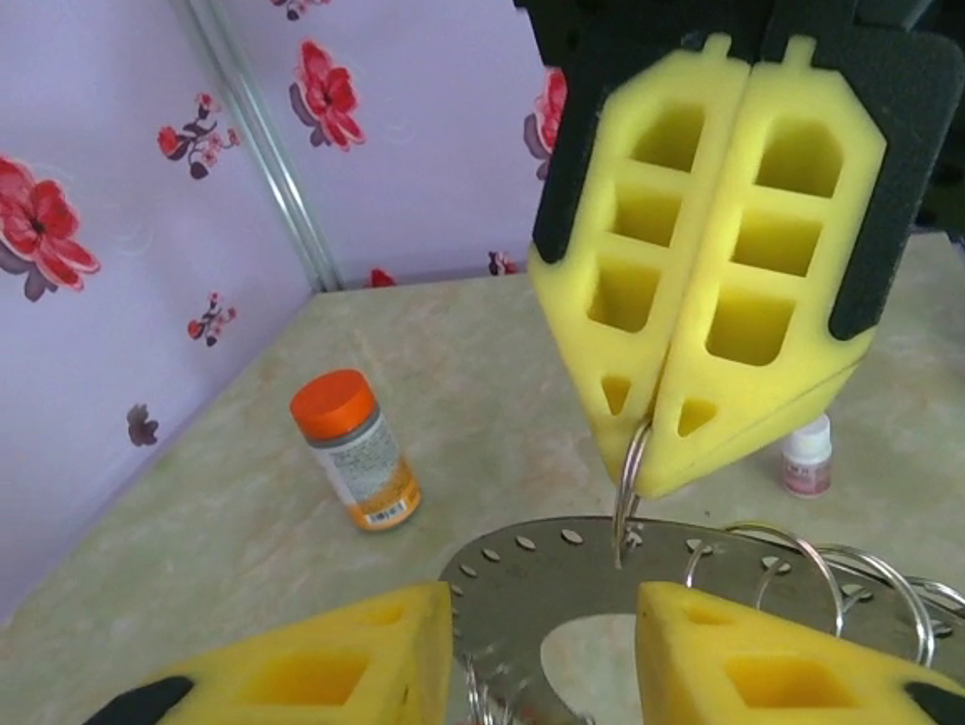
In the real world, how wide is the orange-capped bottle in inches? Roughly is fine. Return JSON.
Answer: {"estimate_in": 2}
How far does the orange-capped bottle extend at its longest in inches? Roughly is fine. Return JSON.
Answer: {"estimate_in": 5}
